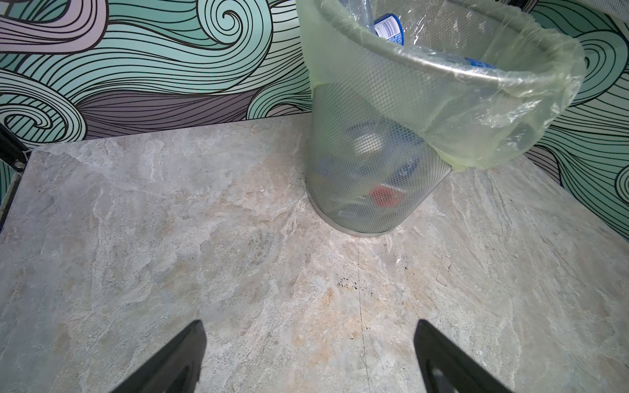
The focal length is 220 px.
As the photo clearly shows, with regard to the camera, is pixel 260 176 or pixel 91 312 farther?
pixel 260 176

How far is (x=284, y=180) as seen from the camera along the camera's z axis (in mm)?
445

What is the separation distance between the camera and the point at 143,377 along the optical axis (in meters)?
0.062

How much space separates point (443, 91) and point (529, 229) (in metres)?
0.473

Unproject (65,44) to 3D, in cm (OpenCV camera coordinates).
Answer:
(-39.2, -23.5, 35.2)

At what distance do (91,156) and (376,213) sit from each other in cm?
52.9

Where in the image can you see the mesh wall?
[374, 136]

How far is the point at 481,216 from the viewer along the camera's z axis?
18.27 inches

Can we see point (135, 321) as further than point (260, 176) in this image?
No

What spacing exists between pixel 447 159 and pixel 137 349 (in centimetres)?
41.9

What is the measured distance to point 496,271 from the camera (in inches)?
15.62

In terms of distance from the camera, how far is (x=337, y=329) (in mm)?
311

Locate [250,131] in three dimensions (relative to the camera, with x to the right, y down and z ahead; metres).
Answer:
(-0.139, -0.148, 0.510)

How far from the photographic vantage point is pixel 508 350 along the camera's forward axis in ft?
1.069

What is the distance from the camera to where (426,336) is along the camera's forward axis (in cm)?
8.6

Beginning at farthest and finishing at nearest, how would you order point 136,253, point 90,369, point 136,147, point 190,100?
point 190,100
point 136,147
point 136,253
point 90,369

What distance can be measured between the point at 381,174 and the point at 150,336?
1.135 feet

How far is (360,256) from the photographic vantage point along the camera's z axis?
1.235ft
